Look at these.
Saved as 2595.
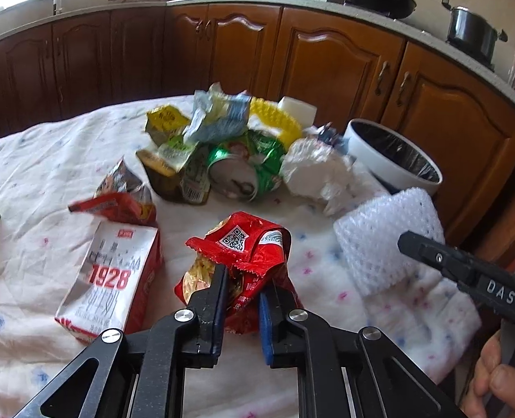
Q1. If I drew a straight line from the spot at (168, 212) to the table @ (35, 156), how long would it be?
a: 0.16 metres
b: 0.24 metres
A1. b: 0.24 metres

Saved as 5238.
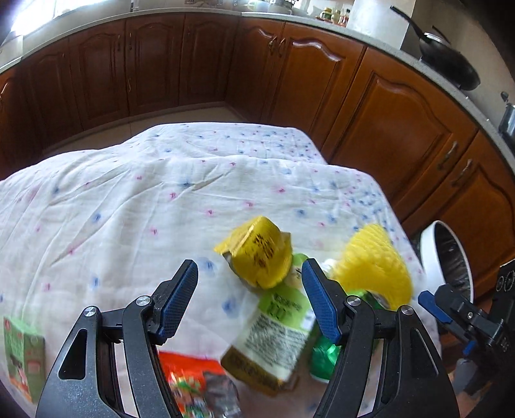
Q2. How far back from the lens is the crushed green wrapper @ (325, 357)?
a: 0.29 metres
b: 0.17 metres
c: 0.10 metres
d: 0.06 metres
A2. c: 0.10 metres

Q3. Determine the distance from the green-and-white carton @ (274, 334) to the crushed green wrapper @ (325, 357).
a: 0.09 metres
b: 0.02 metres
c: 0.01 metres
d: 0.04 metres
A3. d: 0.04 metres

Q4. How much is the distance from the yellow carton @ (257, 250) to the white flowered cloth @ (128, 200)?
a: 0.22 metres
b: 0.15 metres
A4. b: 0.15 metres

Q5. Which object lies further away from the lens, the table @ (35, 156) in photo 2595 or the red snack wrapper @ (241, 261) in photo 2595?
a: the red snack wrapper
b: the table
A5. b: the table

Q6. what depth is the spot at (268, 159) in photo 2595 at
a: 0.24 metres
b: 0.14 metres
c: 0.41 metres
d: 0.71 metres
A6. a: 0.24 metres

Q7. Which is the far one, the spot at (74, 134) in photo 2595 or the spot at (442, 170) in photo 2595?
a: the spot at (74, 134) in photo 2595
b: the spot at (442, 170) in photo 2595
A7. b: the spot at (442, 170) in photo 2595

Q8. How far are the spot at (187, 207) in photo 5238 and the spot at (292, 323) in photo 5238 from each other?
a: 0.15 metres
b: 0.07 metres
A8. a: 0.15 metres

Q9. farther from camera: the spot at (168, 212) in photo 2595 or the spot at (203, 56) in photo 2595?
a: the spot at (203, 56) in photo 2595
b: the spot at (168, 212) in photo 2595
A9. a: the spot at (203, 56) in photo 2595

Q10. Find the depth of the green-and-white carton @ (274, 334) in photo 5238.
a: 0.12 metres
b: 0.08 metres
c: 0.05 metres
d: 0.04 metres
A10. a: 0.12 metres

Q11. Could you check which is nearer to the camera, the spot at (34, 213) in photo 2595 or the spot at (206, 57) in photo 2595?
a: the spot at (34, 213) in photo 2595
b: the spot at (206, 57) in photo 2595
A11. a: the spot at (34, 213) in photo 2595

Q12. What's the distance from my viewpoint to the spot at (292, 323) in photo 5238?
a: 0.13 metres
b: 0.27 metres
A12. a: 0.13 metres

